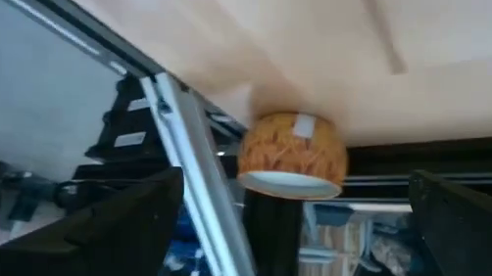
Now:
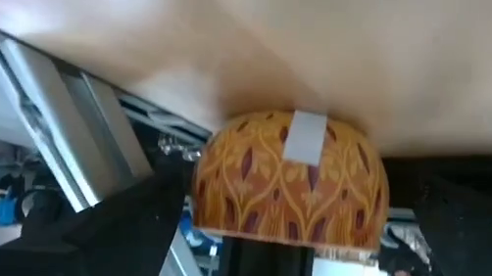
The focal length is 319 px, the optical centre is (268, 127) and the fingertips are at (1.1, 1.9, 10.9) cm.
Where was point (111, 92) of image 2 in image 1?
[200, 101]
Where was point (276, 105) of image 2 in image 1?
[288, 110]
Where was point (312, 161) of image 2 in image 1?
[308, 136]
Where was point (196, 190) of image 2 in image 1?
[245, 154]
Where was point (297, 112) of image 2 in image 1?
[299, 113]
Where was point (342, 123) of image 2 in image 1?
[323, 120]
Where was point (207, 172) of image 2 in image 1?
[252, 143]
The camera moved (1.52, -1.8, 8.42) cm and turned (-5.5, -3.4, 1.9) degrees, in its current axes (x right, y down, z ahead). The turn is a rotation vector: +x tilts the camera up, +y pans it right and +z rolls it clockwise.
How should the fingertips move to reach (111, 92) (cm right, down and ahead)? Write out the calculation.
Same point in image 1: (200, 101)
Lens distortion: small
With the camera's turn undone = (200, 101) rotated by (5.5, 3.4, -1.9) degrees = (218, 72)
Parallax in x = 218 − 111 = 107 px
Pixels from centre = 218 − 268 = -50 px
Depth = (focal length × move right − pixels from centre × move ahead) / parallax = (319 × 1.52 − (-50) × 8.42) / 107 = (484.88 − (-421)) / 107 = 905.88 / 107 = 8.5 cm
Right of the camera = (x − centre x) × depth / focal length = (111 − 268) × 8.5 / 319 = -4.2 cm
Down from the camera = (y − centre y) × depth / focal length = (92 − 127) × 8.5 / 319 = -0.9 cm
From the fingertips = (right, down, depth) − fingertips = (-4.2, -0.9, 8.5) − (1.1, 1.9, 10.9) = (-5.3, -2.8, -2.4) cm
Between the fingers? no
